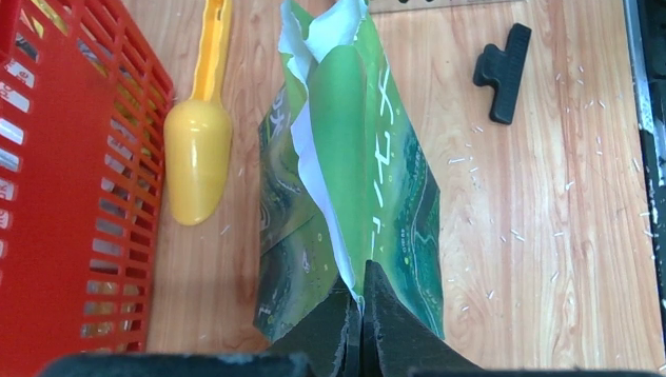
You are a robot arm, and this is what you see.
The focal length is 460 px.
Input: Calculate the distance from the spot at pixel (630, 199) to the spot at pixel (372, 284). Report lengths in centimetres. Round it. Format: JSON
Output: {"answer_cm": 37}
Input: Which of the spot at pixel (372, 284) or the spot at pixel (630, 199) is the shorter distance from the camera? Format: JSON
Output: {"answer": "spot at pixel (372, 284)"}
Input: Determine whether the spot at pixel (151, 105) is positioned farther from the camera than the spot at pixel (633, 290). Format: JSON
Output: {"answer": true}
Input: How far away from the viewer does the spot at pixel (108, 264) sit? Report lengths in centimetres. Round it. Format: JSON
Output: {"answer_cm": 35}
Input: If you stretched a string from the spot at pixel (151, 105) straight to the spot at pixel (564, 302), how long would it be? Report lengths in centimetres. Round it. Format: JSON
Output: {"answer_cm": 40}
